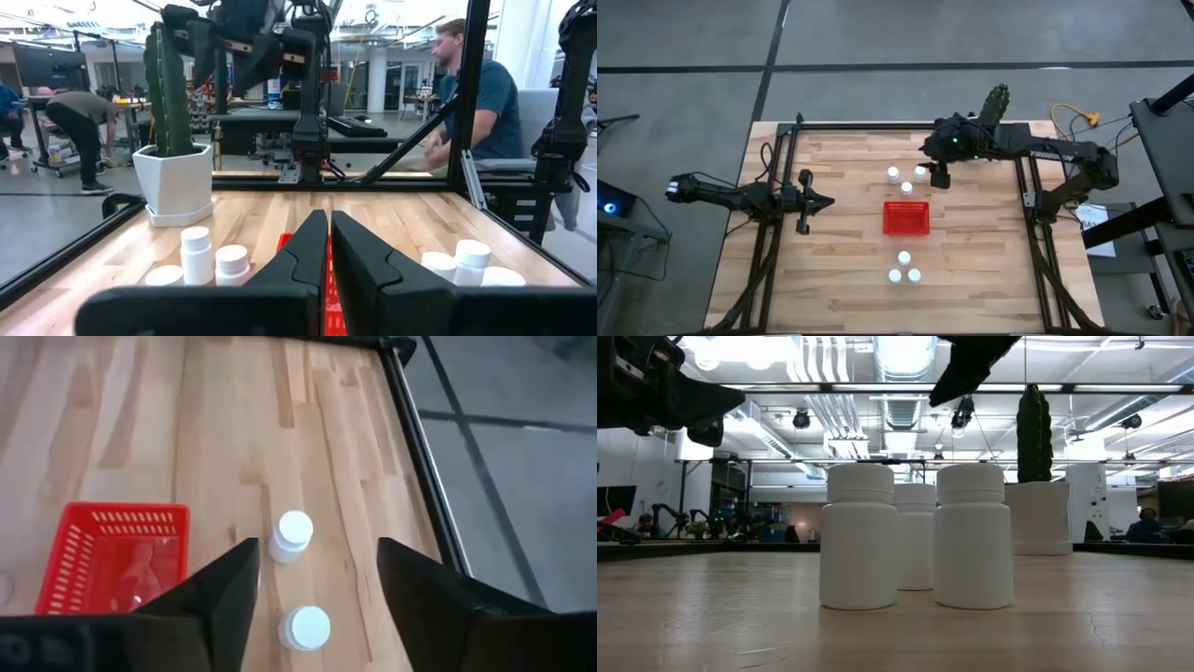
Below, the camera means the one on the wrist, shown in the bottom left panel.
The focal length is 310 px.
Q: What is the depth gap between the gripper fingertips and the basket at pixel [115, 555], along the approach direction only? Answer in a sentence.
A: In the pointing direction, the distance still to close between the jaws and the basket at pixel [115, 555] is 18.8 centimeters.
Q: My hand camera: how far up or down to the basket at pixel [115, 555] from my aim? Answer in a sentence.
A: The up/down move of the end effector in its own frame that lines it up with the basket at pixel [115, 555] is 11.4 centimeters down.
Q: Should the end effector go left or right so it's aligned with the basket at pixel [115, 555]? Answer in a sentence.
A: Relative to the gripper, the basket at pixel [115, 555] is on the left.
